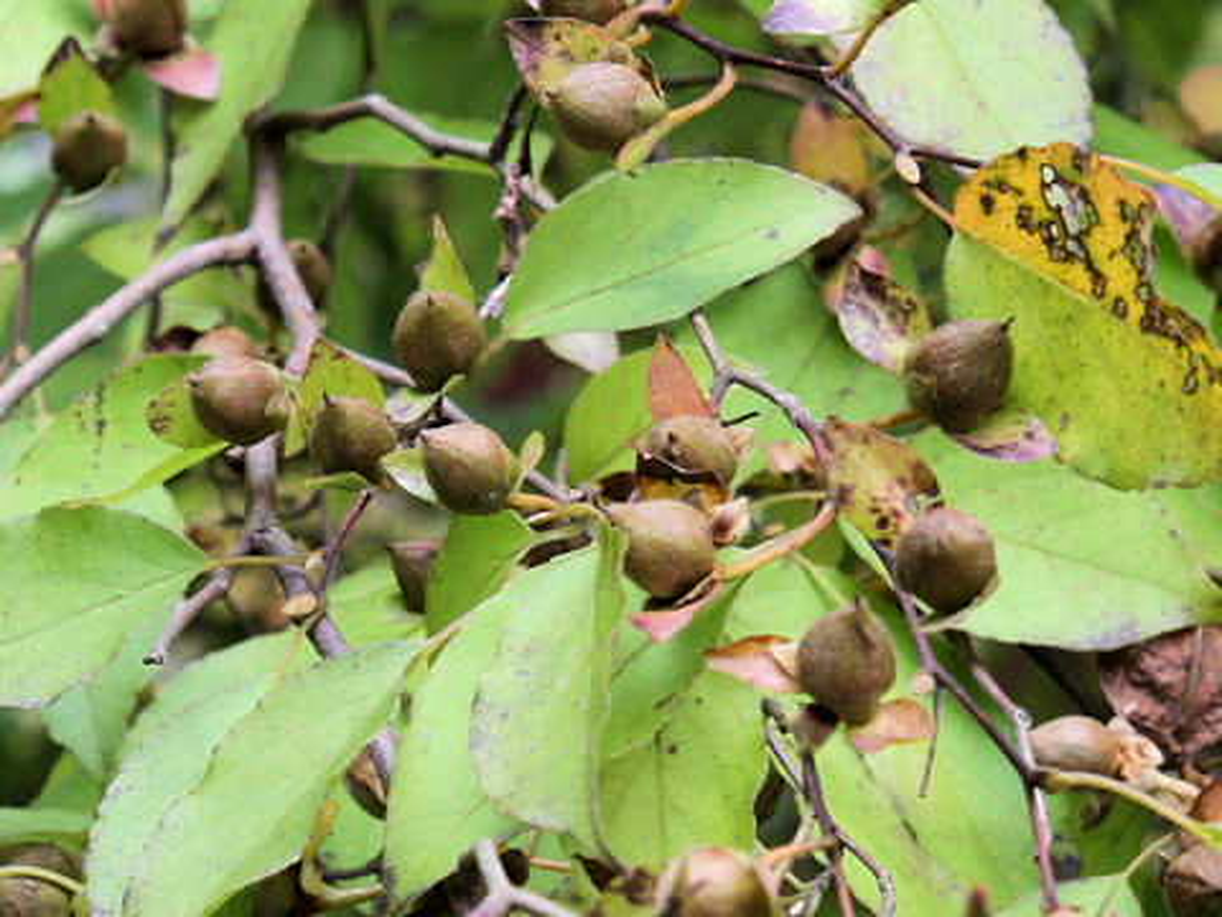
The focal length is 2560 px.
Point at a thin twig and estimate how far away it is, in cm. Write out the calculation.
Location: (197, 604)
Edges: (146, 663), (248, 541)
Span in the image = sqrt((248 - 146)^2 + (663 - 541)^2) = 159 px
True span: about 2.6 cm
Depth = focal length * true span / span in the image = 2560 * 2.6 / 159 = 41.9 cm
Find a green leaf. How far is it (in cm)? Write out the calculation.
Location: (663, 243)
Edges: (507, 296), (836, 192)
Span in the image = sqrt((836 - 507)^2 + (296 - 192)^2) = 345 px
True span: about 5.4 cm
Depth = focal length * true span / span in the image = 2560 * 5.4 / 345 = 40.1 cm
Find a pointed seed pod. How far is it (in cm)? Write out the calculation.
Location: (849, 663)
Edges: (846, 607), (851, 724)
Span in the image = sqrt((851 - 846)^2 + (724 - 607)^2) = 117 px
True span: about 1.5 cm
Depth = focal length * true span / span in the image = 2560 * 1.5 / 117 = 32.8 cm
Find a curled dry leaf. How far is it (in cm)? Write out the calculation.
Location: (877, 480)
Edges: (828, 419), (910, 523)
Span in the image = sqrt((910 - 828)^2 + (523 - 419)^2) = 132 px
True span: about 1.9 cm
Depth = focal length * true span / span in the image = 2560 * 1.9 / 132 = 36.8 cm
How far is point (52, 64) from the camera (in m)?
0.51
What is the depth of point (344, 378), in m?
0.39
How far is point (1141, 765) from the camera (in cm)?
40.7
